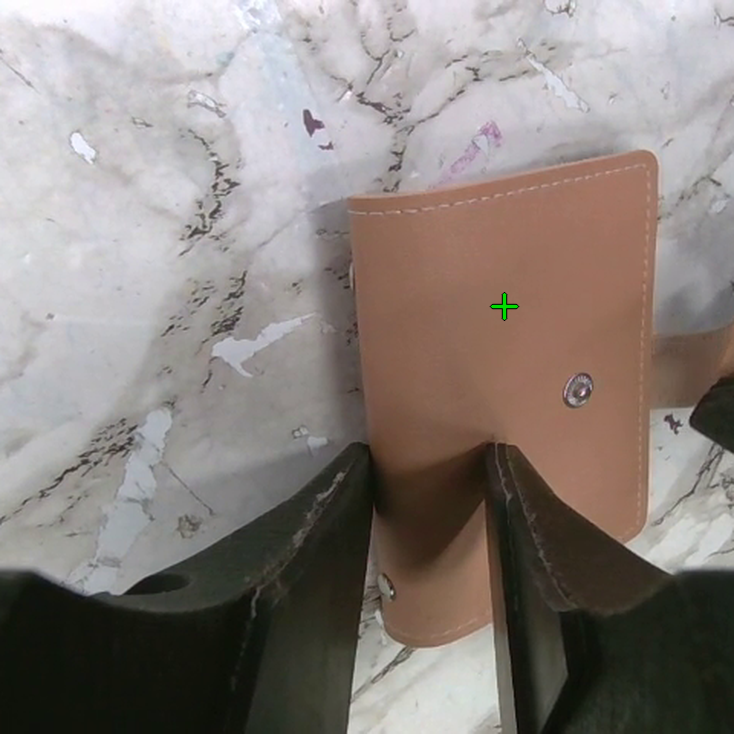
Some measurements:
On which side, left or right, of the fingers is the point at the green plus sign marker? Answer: Right.
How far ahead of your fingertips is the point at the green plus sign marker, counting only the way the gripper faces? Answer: About 1.9 cm.
